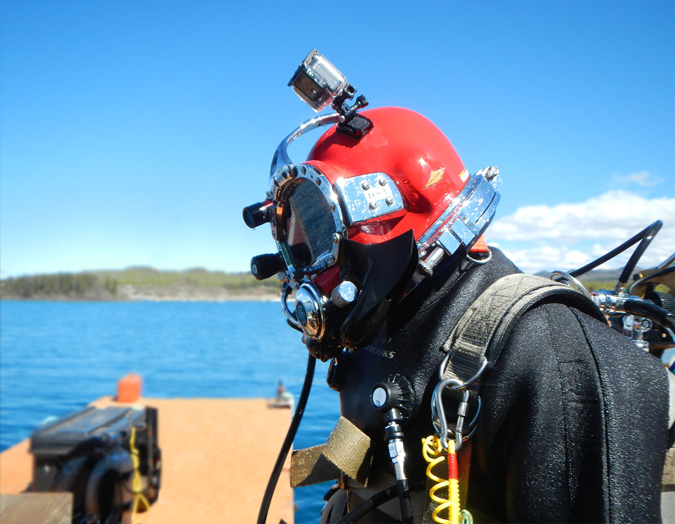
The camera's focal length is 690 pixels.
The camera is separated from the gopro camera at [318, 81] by 35.7 inches.
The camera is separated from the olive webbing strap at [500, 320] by 28.1 inches.
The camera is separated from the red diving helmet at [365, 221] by 32.4 inches.
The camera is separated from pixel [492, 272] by 33.2 inches.
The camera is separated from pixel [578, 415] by 25.8 inches.
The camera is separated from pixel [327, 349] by 35.1 inches.
